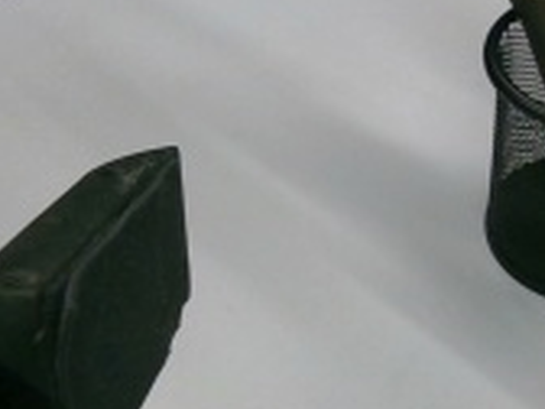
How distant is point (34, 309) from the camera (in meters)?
0.07

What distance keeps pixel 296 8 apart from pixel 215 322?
0.24 metres

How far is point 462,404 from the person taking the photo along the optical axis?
10.19 inches

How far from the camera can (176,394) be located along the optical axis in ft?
0.94

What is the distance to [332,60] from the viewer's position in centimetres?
41.9

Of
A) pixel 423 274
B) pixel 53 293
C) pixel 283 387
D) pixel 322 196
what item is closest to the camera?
pixel 53 293

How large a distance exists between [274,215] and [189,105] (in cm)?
10.3

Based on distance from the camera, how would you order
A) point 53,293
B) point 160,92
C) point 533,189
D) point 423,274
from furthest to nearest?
1. point 160,92
2. point 423,274
3. point 533,189
4. point 53,293

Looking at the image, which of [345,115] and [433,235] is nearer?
[433,235]

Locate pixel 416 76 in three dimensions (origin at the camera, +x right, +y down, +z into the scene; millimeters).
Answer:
(83, -74, 395)

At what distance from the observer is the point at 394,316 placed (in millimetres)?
290

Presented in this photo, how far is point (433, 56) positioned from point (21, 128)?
0.24 meters

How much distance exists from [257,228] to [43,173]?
0.411 ft

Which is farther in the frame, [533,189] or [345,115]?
[345,115]

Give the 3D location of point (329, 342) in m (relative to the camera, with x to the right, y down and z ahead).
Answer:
(0.024, 0.055, 0.288)

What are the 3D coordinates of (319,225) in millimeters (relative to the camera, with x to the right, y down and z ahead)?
(23, 10, 331)

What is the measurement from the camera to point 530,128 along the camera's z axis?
8.90 inches

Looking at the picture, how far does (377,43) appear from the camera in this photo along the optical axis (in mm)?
422

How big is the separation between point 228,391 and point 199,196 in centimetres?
10.8

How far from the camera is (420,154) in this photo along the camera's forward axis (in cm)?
35.1

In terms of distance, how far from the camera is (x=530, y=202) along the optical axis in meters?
0.25

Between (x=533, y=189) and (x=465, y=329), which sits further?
(x=465, y=329)

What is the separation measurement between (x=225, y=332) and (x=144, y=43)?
229 mm
